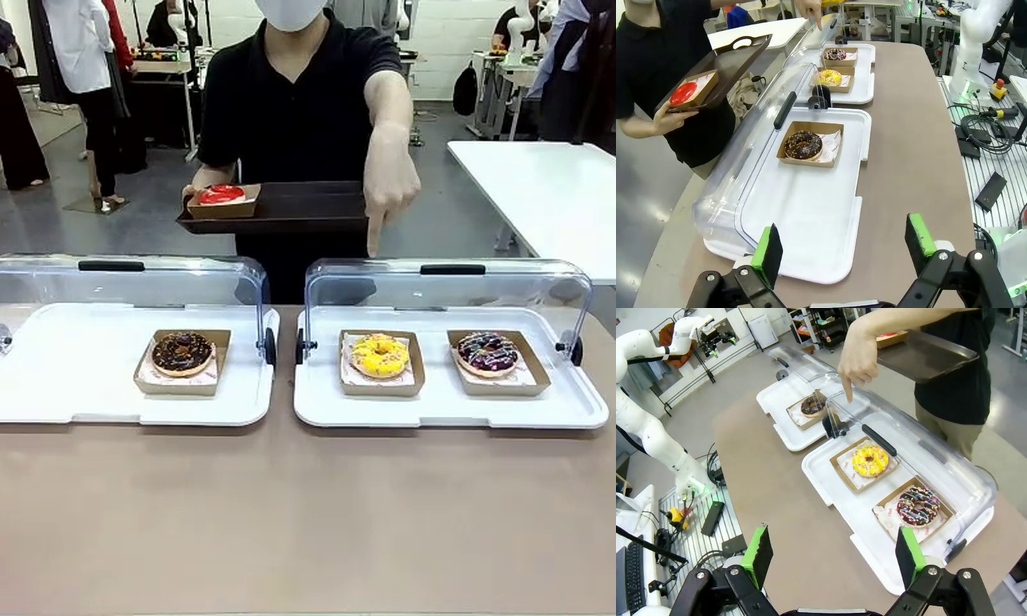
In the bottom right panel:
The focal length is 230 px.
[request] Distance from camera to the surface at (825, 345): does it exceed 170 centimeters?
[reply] Yep
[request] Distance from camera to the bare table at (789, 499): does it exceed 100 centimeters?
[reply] Nope
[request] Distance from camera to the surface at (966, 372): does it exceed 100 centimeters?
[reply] Nope
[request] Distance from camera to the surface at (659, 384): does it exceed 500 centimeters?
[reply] Nope
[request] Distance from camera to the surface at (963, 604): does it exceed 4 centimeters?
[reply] Yep
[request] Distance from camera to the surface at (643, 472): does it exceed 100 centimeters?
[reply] Yep
